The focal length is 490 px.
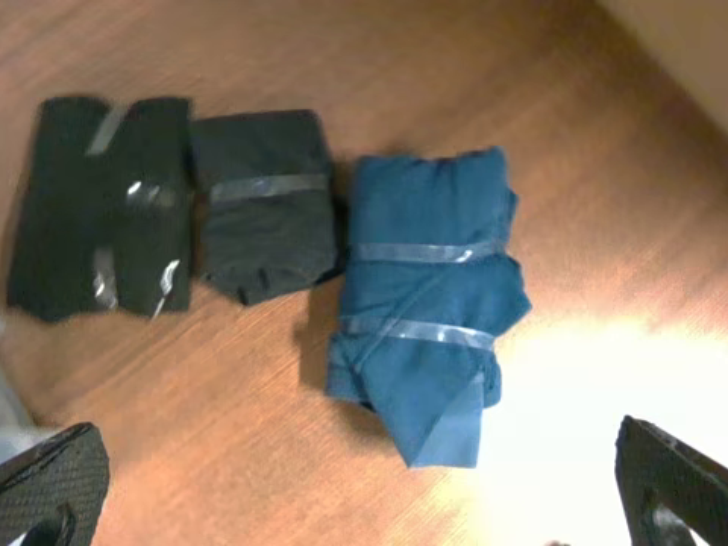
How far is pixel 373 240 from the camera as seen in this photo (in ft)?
1.21

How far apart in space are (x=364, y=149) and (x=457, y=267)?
155 mm

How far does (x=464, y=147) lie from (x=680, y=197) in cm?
20.0

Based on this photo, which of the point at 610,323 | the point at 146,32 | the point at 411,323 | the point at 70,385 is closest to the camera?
the point at 411,323

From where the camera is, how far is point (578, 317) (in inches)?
16.88

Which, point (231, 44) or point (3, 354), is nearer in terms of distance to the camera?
point (3, 354)

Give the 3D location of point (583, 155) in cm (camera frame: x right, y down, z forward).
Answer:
(20.1, -10.8, 46.0)

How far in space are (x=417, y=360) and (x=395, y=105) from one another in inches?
9.52

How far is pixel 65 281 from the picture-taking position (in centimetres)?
36.5

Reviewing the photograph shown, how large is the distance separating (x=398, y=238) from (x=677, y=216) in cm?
27.3

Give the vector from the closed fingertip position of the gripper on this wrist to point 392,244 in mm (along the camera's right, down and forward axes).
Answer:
(25, -55, 269)

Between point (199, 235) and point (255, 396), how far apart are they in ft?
0.46

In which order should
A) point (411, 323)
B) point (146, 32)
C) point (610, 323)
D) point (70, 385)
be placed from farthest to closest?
1. point (146, 32)
2. point (610, 323)
3. point (70, 385)
4. point (411, 323)

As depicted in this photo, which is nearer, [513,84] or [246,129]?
[246,129]

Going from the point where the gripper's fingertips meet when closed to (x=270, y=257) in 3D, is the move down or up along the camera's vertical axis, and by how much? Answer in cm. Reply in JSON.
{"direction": "up", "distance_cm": 4.7}

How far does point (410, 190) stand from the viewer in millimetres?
365

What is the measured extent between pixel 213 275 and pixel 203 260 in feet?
0.05

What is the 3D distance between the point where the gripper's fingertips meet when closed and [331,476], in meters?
0.32

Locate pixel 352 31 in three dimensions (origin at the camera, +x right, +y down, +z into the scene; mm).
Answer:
(-11, -234, 472)

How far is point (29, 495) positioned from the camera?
0.225 ft

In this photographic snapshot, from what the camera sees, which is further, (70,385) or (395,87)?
(395,87)

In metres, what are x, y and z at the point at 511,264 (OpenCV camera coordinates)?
(0.109, -0.006, 0.371)

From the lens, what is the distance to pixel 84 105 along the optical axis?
399 millimetres

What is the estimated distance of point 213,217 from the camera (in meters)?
0.39

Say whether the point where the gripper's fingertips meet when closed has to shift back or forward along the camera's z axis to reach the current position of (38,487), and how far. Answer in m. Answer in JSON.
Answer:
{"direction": "back", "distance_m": 0.024}

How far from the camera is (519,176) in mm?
451

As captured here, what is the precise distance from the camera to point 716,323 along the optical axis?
43.5 centimetres
